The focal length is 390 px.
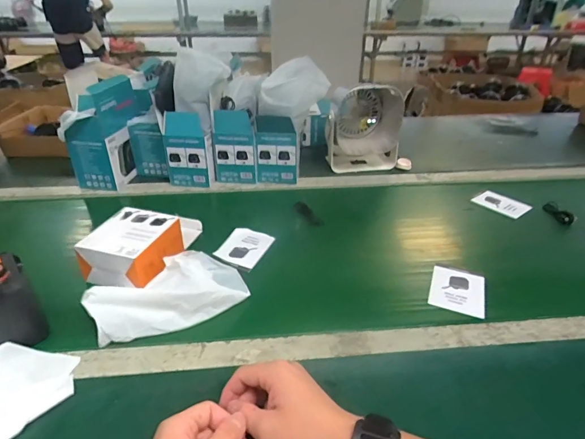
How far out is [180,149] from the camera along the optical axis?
0.79m

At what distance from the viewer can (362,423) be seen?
1.002 ft

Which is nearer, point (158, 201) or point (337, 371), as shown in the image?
point (337, 371)

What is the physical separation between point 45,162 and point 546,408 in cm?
117.7

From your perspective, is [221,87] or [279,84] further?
[221,87]

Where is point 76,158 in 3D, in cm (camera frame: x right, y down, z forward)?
(-43.7, -12.3, 78.4)

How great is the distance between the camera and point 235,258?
61.3 centimetres

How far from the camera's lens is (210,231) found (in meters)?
0.86

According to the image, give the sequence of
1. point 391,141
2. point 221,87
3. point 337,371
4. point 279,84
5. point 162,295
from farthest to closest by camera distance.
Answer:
point 391,141 → point 221,87 → point 279,84 → point 162,295 → point 337,371

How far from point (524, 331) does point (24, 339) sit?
59.0 centimetres

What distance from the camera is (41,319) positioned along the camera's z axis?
46.3cm

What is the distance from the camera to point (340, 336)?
1.543ft

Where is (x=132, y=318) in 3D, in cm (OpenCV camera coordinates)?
(-19.0, 11.8, 46.0)

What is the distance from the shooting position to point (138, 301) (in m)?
0.47

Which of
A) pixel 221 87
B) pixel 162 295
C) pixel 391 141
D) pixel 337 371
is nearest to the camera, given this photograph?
pixel 337 371

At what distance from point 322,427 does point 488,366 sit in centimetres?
21.5

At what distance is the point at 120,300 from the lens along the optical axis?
18.28 inches

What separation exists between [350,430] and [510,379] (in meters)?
0.21

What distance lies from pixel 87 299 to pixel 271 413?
0.27 m

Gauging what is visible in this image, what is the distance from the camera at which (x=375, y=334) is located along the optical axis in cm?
47.3

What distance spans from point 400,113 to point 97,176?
66.1 centimetres

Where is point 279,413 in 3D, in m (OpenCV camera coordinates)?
(-0.011, 0.160, 0.319)
